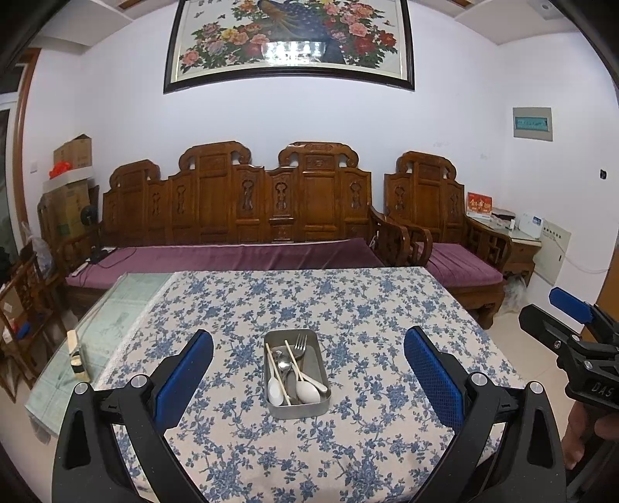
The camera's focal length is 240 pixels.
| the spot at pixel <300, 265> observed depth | 1.21 meters |
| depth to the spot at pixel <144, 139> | 1.29 meters |
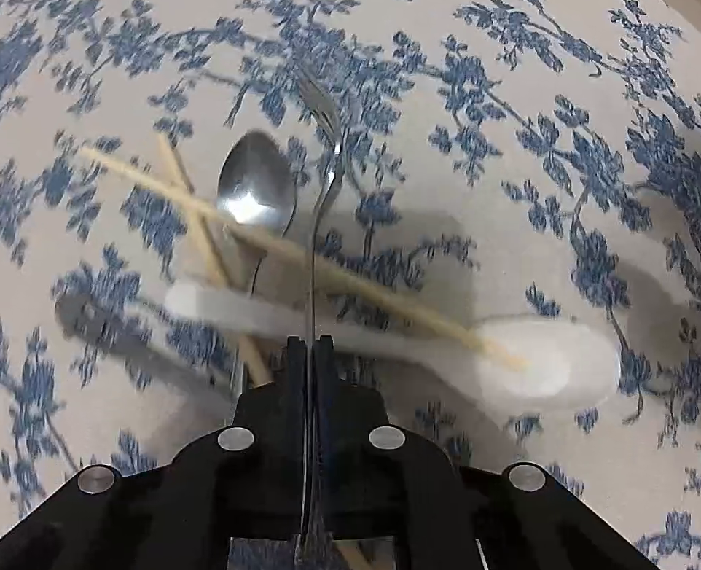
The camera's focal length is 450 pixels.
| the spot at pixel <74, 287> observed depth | 0.16 meters |
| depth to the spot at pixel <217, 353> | 0.15 meters |
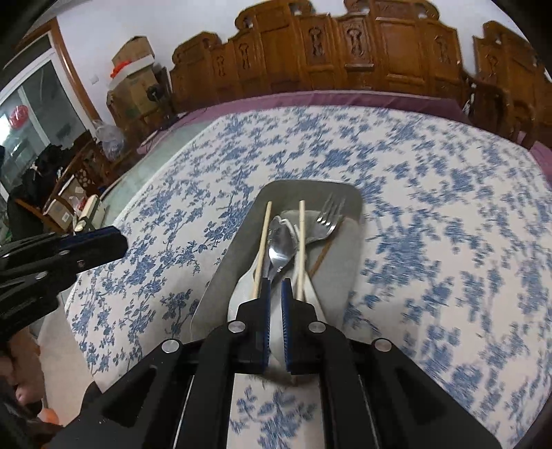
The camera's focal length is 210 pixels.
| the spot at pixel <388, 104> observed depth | 0.70 meters |
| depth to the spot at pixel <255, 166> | 0.39 meters |
